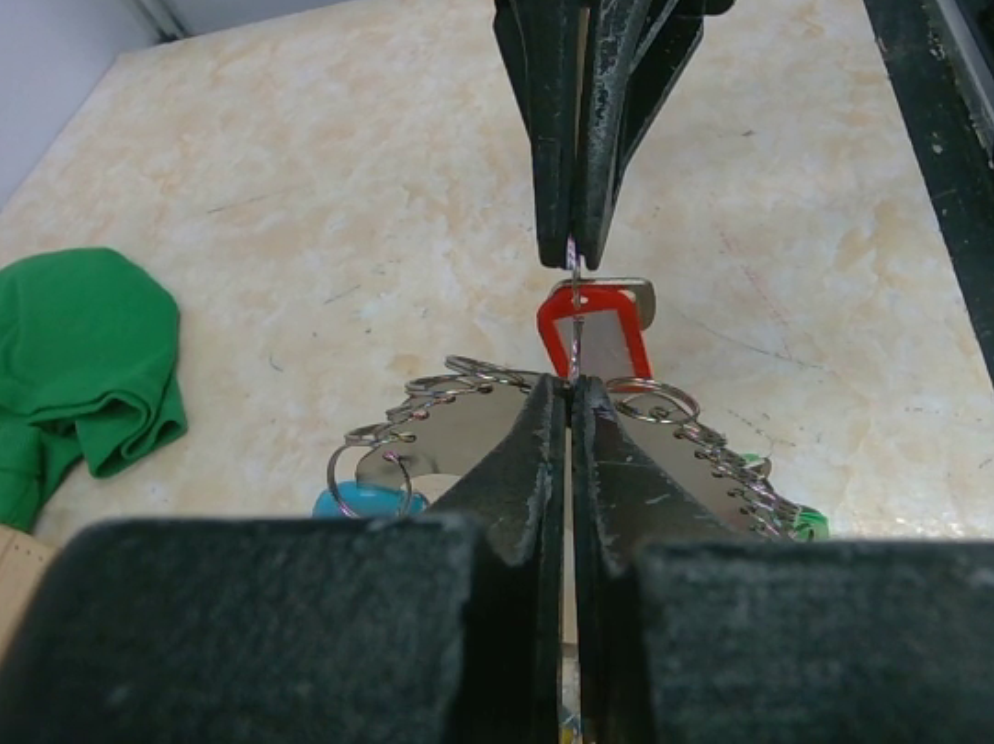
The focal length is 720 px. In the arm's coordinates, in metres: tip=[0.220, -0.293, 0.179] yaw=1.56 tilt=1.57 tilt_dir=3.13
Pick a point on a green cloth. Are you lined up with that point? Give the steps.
Green cloth: at (74, 331)
Going straight down, the gripper lands at: (713, 622)
Gap right in the picture ≈ -0.355 m
Gap up in the picture ≈ 0.182 m
Picture right, in the arm's axes = (cos(yaw), sin(yaw)) = (cos(1.56), sin(1.56)) = (0.011, 1.000)
Picture up, in the arm's axes = (-sin(yaw), cos(yaw)) = (-1.000, 0.011)
Move = gap right × picture right + gap up × picture up = -0.355 × (0.011, 1.000) + 0.182 × (-1.000, 0.011) = (-0.186, -0.353) m
Goal = tip + move = (0.220, -0.293) + (-0.186, -0.353) = (0.034, -0.646) m
Length of the move = √((-0.186)² + (-0.353)²) = 0.399 m
Lined up (within 0.02 m)? 0.399 ≥ 0.02, so no
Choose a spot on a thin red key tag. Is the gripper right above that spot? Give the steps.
Thin red key tag: at (618, 311)
Going straight down, the gripper lands at: (713, 622)
Gap right in the picture ≈ 0.012 m, after correcting for the viewing angle (in raw pixels, the point is left of the landing spot)
Gap up in the picture ≈ 0.016 m
Picture right, in the arm's axes = (cos(yaw), sin(yaw)) = (cos(1.56), sin(1.56)) = (0.011, 1.000)
Picture up, in the arm's axes = (-sin(yaw), cos(yaw)) = (-1.000, 0.011)
Move = gap right × picture right + gap up × picture up = 0.012 × (0.011, 1.000) + 0.016 × (-1.000, 0.011) = (-0.016, 0.012) m
Goal = tip + move = (0.220, -0.293) + (-0.016, 0.012) = (0.204, -0.281) m
Length of the move = √((-0.016)² + 0.012²) = 0.02000 m
Lined up (within 0.02 m)? 0.02000 ≥ 0.02, so no
